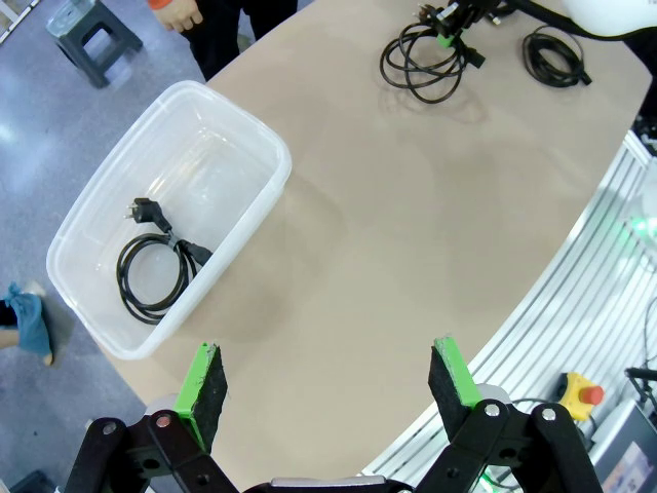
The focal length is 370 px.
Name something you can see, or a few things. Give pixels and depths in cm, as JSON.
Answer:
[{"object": "red emergency button", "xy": [585, 392], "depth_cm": 54.4}]

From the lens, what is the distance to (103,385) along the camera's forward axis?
1379 mm

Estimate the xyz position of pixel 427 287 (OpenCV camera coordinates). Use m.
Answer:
(0.140, 0.047, 0.507)

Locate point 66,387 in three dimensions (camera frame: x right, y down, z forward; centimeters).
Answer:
(-124.3, 63.8, 138.1)

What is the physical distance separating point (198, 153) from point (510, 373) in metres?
0.674

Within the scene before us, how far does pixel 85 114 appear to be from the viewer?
5.145 ft

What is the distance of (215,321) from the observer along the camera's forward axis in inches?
19.99

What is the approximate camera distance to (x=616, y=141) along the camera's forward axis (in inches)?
20.91

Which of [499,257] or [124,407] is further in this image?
[124,407]

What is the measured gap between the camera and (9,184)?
1.542 metres

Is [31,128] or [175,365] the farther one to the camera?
[31,128]

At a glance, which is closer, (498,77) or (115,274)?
(115,274)

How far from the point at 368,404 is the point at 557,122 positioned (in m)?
0.562

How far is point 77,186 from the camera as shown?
1.516 metres

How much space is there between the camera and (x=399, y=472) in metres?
0.613

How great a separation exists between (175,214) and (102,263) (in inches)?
5.63

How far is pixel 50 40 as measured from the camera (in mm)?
1654

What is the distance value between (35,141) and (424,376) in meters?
2.234
